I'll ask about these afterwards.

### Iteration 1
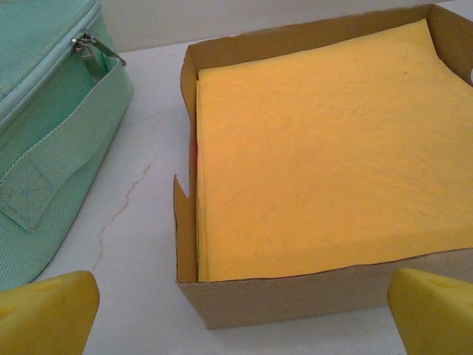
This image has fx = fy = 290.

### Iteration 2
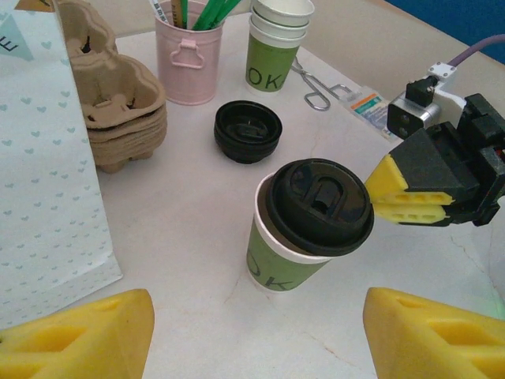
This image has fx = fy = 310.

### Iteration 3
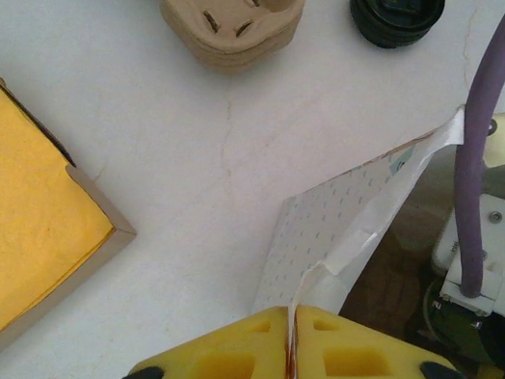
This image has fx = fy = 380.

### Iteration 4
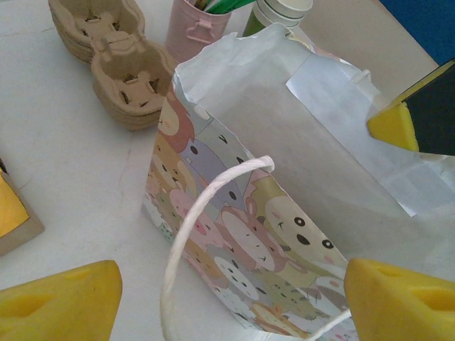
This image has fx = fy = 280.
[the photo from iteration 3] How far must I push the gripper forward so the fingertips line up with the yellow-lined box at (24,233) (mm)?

I'd say 172 mm.

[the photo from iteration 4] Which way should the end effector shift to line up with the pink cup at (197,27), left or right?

I'm going with left.

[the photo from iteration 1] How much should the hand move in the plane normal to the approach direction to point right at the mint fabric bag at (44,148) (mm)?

About 118 mm to the left and 12 mm up.

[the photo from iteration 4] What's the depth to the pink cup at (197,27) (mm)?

Somewhere near 413 mm.

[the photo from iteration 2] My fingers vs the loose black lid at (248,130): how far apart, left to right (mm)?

Approximately 11 mm to the left.

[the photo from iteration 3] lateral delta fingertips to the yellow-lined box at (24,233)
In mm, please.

About 203 mm to the left, I think.

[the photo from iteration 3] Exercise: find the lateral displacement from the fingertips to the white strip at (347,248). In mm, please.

Something like 16 mm to the right.

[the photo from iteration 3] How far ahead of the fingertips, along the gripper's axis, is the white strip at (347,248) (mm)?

The white strip at (347,248): 17 mm.

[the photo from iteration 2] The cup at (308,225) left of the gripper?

nope

